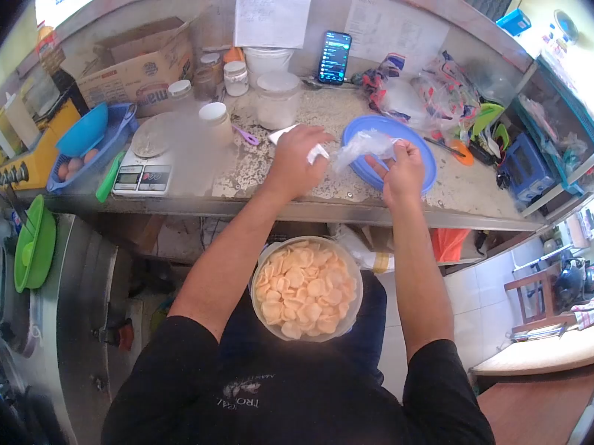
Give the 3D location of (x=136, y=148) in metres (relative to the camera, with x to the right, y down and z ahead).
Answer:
(-0.346, -0.157, 0.388)

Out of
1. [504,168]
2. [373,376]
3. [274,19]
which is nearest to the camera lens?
[274,19]

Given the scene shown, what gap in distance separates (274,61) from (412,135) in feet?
1.266

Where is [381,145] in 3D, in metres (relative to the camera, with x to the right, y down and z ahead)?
(0.137, -0.126, 0.345)

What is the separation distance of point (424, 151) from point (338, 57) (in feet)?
1.130

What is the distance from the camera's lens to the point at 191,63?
0.479 metres

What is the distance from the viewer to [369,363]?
1.593 feet

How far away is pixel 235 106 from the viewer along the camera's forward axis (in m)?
0.500

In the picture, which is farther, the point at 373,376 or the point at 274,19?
the point at 373,376

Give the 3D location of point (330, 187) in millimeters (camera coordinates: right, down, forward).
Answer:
(63, -65, 424)

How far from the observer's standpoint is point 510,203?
1.582 ft

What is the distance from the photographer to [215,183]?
1.324 feet

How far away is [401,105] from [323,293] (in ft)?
1.747

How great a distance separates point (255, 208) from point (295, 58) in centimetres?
49.9

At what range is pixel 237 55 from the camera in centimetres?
45.3

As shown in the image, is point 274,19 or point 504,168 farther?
point 504,168

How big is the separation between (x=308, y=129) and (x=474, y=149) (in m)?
0.569

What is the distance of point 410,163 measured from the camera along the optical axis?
32.7cm

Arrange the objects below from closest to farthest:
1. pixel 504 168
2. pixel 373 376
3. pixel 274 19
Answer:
1. pixel 274 19
2. pixel 373 376
3. pixel 504 168

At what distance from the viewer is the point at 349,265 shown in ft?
1.706

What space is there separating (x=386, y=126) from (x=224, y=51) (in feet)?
1.601

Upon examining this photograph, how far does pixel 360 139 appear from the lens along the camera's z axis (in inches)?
13.53
